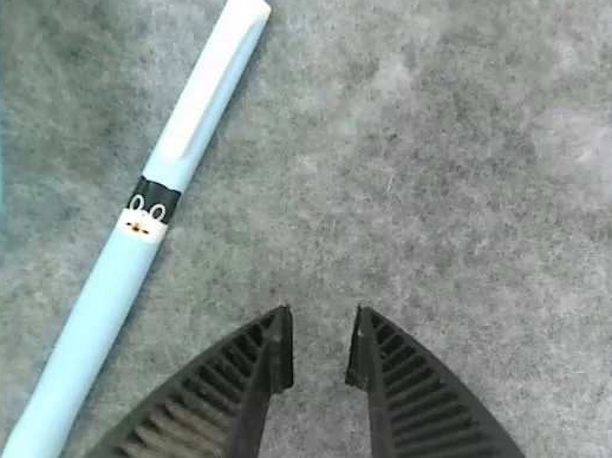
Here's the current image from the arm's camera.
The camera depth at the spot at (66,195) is 13.2 centimetres.
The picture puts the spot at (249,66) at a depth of 14.0 centimetres.
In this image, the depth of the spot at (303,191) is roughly 13.8 centimetres.
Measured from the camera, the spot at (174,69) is 13.8 centimetres away.
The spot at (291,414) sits 13.3 centimetres from the camera.
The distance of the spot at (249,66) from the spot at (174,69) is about 1.9 centimetres.
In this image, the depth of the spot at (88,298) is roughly 12.4 centimetres.
